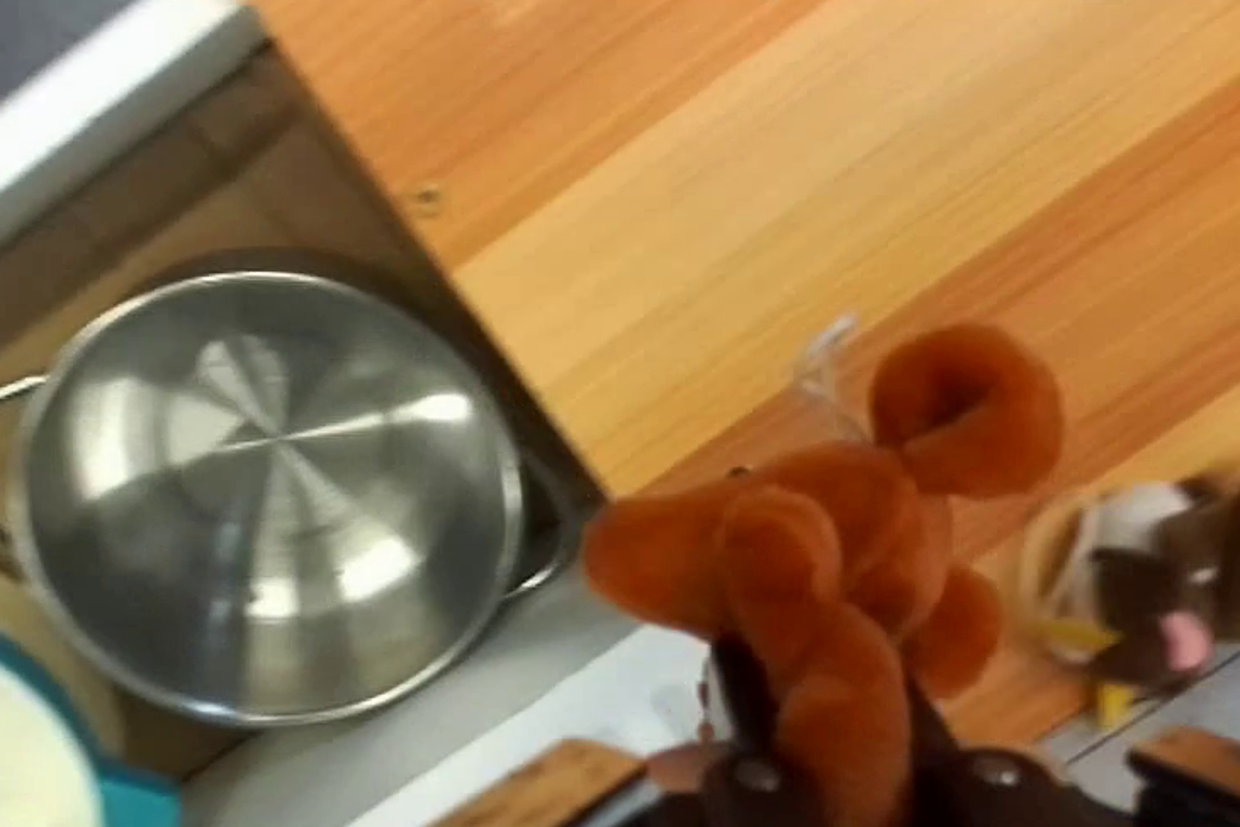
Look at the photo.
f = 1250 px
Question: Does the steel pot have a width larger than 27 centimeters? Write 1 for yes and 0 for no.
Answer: 0

